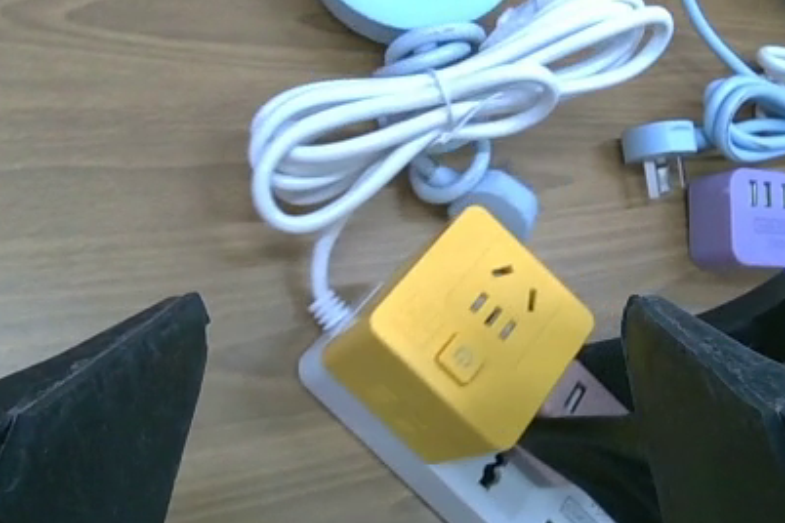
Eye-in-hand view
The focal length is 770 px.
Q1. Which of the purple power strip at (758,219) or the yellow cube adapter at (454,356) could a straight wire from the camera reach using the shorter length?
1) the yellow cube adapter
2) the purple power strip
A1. 1

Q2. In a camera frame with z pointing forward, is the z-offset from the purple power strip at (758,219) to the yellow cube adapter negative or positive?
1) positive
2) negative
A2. 2

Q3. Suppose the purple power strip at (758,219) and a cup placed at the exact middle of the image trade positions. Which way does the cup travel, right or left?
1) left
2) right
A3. 2

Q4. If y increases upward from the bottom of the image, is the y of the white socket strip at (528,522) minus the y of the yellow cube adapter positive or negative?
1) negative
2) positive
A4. 1

